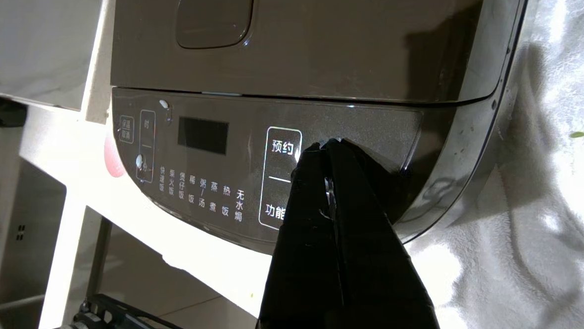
- So how far away from us is the control panel at (221, 156) in this picture? In millimetres, please. Roughly is fine.
- 167 mm
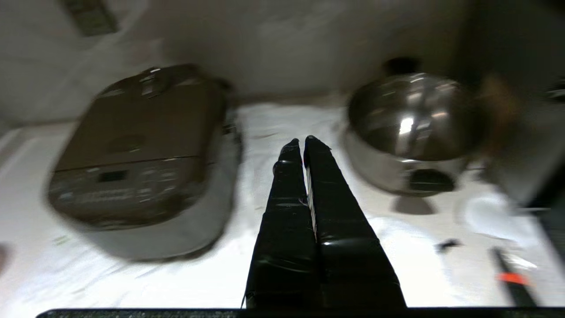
- So how far away from us is the cooker at (141, 159) in this picture? In millimetres, please. Roughly is fine.
- 408 mm
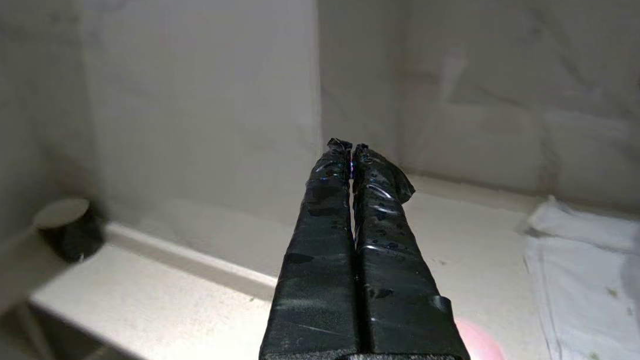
- So how far away from us is point (116, 197) in this picture? In millimetres, please. Roughly is fine.
- 678 mm
